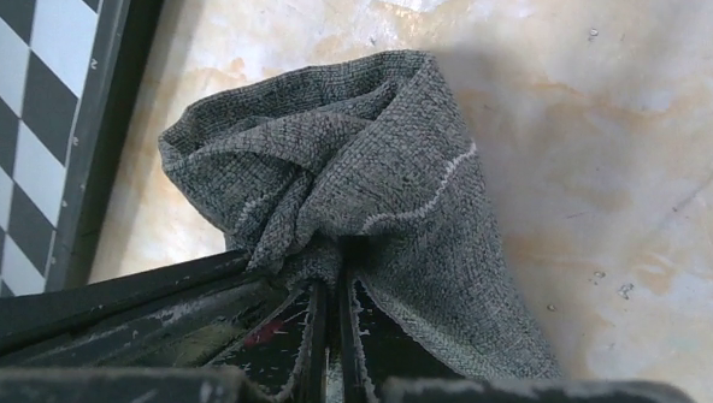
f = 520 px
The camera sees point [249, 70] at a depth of 7 in.
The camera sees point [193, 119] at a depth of 5 in.
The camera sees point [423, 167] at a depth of 5 in.
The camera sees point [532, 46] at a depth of 5 in.
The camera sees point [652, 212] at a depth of 5 in.
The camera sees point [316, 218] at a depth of 5 in.
